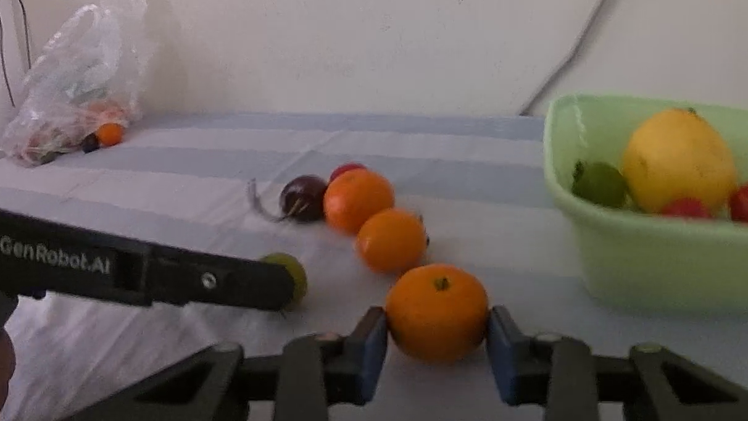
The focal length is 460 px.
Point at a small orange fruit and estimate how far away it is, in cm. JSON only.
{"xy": [391, 242], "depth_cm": 20.4}
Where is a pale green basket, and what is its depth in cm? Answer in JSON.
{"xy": [642, 262], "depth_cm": 15.6}
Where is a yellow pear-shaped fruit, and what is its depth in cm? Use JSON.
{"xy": [676, 156], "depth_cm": 20.3}
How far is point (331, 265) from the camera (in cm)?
22.4
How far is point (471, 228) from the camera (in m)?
0.246
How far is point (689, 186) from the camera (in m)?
0.200
